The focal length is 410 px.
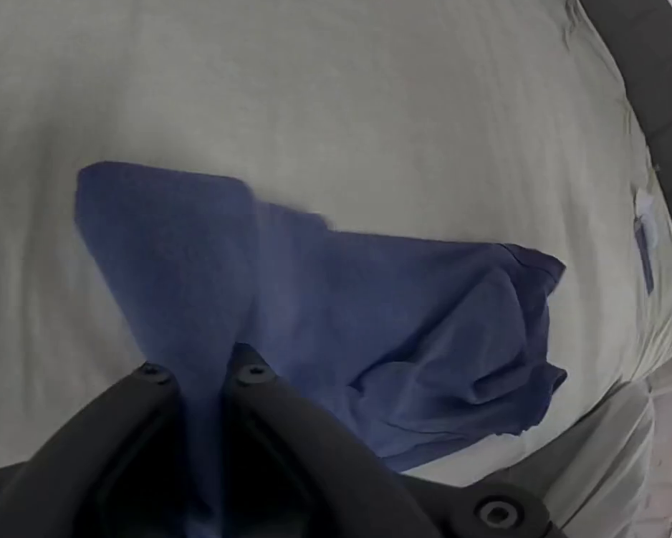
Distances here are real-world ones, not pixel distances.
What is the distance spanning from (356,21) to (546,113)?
1.259 feet

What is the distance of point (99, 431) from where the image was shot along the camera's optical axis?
68 millimetres

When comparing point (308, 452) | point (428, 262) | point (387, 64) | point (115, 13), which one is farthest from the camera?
point (387, 64)

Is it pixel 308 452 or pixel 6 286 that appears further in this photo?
pixel 6 286

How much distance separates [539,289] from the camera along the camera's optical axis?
0.379 meters

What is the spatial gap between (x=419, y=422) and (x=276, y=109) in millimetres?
253

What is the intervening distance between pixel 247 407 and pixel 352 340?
0.606 ft

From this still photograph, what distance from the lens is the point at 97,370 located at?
0.622ft

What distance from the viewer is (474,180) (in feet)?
1.345

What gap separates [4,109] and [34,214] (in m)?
0.072

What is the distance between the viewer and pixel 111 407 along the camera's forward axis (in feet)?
0.250

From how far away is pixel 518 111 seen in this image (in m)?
0.513

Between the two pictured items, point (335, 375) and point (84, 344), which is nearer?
point (84, 344)

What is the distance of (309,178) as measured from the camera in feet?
0.945

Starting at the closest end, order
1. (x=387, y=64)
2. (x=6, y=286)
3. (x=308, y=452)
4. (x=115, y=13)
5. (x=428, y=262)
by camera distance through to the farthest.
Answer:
(x=308, y=452)
(x=6, y=286)
(x=115, y=13)
(x=428, y=262)
(x=387, y=64)

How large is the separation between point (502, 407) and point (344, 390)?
17.0 cm

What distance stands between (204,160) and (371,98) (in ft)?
0.575

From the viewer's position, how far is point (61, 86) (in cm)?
19.0

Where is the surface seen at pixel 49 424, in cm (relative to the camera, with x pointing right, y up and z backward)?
(-13.9, -9.2, -17.1)

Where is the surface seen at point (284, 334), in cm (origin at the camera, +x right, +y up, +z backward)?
(-2.9, -3.8, -23.7)

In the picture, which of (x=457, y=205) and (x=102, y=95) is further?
(x=457, y=205)

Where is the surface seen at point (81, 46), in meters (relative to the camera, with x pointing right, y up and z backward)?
(-0.163, 0.144, -0.200)

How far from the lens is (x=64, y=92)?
19.2 centimetres
